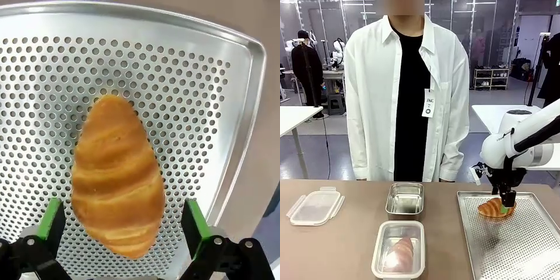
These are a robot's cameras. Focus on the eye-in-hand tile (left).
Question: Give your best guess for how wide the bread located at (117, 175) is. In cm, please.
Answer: Best guess: 6 cm.

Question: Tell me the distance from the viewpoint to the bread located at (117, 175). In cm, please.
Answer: Roughly 13 cm.

